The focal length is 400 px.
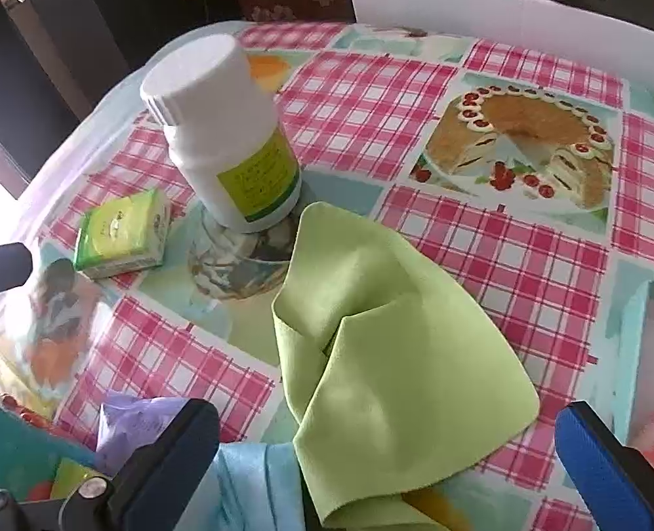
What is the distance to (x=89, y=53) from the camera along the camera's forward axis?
0.641 m

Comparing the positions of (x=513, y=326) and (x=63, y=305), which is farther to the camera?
(x=63, y=305)

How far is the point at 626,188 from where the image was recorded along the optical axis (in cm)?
18.1

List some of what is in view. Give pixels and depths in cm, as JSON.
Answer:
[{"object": "white board", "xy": [546, 32], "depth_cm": 27.5}, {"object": "folded green cloth", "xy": [395, 347], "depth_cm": 16.3}, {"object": "teal-rimmed white tray", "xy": [632, 347], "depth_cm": 11.7}, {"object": "light blue face mask", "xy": [252, 511], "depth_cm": 12.4}]

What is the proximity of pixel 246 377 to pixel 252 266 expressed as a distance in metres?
0.063

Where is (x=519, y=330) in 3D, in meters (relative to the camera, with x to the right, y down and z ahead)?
(0.083, 0.028, 0.160)

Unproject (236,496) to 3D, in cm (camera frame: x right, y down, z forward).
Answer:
(-3.6, 8.4, 12.8)

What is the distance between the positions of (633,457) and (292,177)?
0.195 metres

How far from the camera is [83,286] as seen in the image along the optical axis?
241 mm

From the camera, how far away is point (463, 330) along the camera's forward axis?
156mm

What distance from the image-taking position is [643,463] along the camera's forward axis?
0.197ft

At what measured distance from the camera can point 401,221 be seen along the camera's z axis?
0.207 m

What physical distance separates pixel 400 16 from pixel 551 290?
32.8cm

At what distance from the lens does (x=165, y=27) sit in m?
0.557

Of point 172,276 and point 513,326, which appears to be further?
point 172,276

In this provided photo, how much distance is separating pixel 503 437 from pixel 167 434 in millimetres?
122

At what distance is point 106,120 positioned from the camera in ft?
1.162

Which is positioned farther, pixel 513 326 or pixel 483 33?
pixel 483 33
